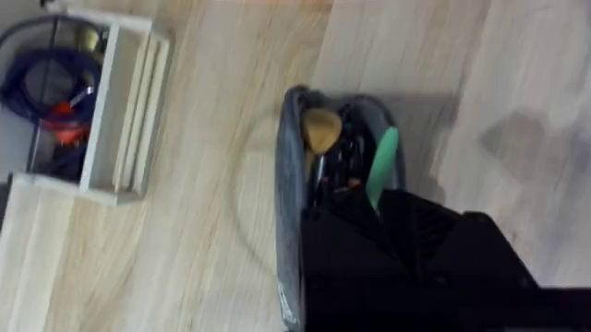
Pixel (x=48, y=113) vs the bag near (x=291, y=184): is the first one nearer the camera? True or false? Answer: False.
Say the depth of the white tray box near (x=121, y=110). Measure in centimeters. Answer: ~34.0 centimeters.
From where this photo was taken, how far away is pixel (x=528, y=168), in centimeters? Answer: ~29.1 centimeters.
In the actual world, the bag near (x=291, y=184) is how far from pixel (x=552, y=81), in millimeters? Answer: ~244 millimeters.
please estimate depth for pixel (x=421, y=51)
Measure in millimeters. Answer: ~307 millimeters.
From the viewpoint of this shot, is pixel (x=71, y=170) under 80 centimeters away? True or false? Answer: True.
